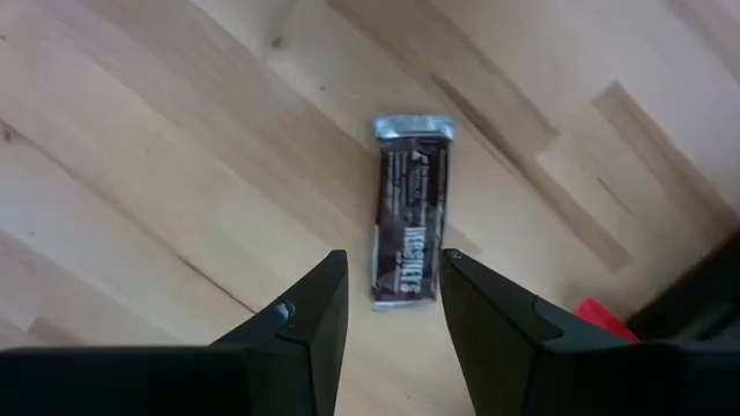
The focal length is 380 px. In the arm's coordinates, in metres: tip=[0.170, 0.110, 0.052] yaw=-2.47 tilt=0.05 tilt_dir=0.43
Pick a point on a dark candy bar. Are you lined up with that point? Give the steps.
Dark candy bar: pixel (411, 227)
Going straight down, the gripper lands at: (398, 210)
Offset right in the image ≈ 0.005 m
Offset up in the image ≈ -0.007 m
Image right, in the arm's axes = (cos(yaw), sin(yaw)) = (cos(-2.47), sin(-2.47)) = (-0.783, -0.622)
Image up, in the arm's axes = (-sin(yaw), cos(yaw)) = (0.622, -0.783)
Move = offset right * image right + offset up * image up = 0.005 * (-0.783, -0.622) + (-0.007) * (0.622, -0.783) = (-0.008, 0.002) m
New position = tip + move = (0.170, 0.110) + (-0.008, 0.002) = (0.162, 0.112) m
Length of the move = sqrt((-0.008)^2 + 0.002^2) = 0.008 m
Lined up (within 0.02 m)? 0.008 < 0.02, so yes
